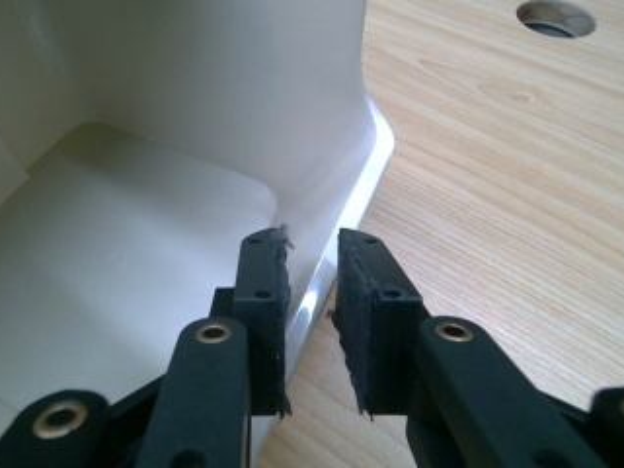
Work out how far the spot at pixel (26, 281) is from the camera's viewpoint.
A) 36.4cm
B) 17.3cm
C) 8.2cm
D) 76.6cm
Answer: B
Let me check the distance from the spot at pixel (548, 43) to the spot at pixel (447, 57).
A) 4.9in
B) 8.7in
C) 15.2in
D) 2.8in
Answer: D
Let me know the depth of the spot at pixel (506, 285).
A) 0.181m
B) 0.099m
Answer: A
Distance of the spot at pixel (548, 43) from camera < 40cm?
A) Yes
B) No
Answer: A
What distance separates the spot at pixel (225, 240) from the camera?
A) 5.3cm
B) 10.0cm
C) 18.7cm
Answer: C
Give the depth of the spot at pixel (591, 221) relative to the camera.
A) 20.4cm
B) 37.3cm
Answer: A
